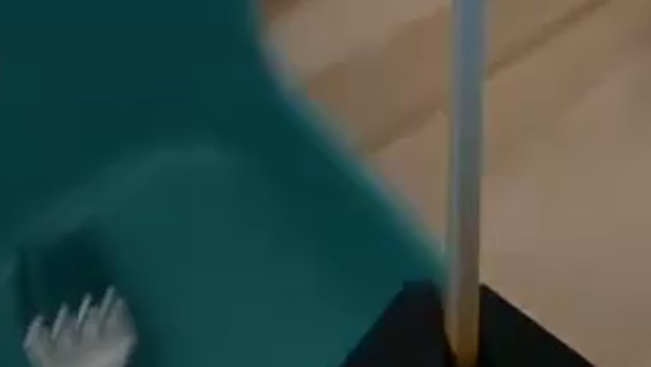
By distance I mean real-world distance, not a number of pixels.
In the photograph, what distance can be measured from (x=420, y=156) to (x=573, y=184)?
0.04 metres

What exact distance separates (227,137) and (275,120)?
0.03 metres

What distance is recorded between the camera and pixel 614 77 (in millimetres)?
216

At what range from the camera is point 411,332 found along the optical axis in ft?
0.28

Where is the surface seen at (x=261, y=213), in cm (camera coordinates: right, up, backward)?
(-1.6, -0.8, -20.4)

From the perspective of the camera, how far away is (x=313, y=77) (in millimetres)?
220

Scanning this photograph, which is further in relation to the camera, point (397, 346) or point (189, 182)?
point (189, 182)

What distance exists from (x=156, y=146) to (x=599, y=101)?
123mm

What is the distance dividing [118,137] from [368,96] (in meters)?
0.07

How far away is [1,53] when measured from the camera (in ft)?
0.52

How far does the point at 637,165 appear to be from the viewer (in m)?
0.21

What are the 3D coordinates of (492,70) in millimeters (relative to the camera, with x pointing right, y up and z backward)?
(48, 32, -218)

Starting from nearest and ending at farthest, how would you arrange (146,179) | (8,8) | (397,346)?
(397,346) < (8,8) < (146,179)

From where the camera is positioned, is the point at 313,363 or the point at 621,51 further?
the point at 621,51

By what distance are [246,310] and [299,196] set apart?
3.2 cm

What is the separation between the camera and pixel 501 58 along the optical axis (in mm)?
219

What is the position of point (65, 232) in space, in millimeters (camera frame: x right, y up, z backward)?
(-65, -12, -201)

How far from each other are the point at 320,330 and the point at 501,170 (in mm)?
65

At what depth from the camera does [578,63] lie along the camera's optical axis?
0.22 m

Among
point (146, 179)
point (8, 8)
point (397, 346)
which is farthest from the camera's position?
point (146, 179)

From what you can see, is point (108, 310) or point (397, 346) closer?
point (397, 346)

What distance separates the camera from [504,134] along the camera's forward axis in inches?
8.35

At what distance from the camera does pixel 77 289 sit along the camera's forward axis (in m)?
0.20
